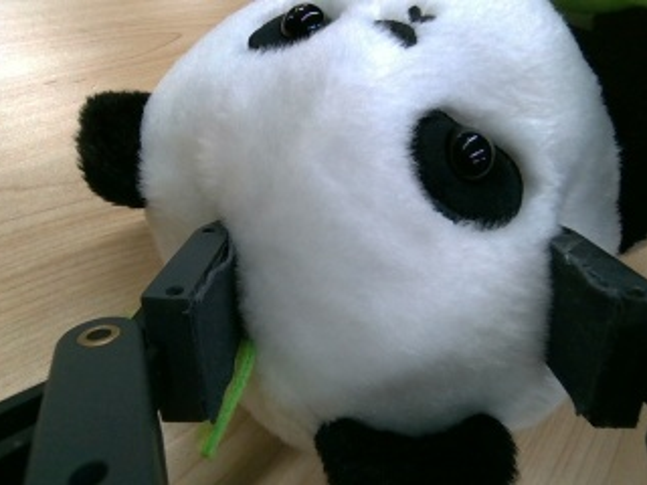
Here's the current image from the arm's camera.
Query: How far away from the viewer does pixel (411, 98) sit? Tell me briefly.
Result: 8.0 cm.
Query: At what distance from the camera does pixel (195, 134) appear? Tell me briefly.
Result: 9.7 cm or so.
Query: please estimate depth for pixel (91, 205)
Tell me briefly.
Result: 15.9 cm, roughly.
Query: How far apart are pixel (459, 144) and pixel (195, 134) in real space, point to point? Answer in a sentence.
Result: The distance is about 5.7 cm.
Query: What's the range from the camera to pixel (459, 144)? Tell me briefly.
Result: 7.8 cm from the camera.
Query: What's the depth of pixel (249, 158) in this frame? Tell me briefly.
Result: Roughly 8.8 cm.
Query: Measure the straight-line distance from pixel (249, 158) to pixel (468, 170). Tell me briefly.
Result: approx 4.2 cm
Query: Pixel (203, 259) from pixel (411, 98), distance? Tell me briefly.
Result: About 4.8 cm apart.
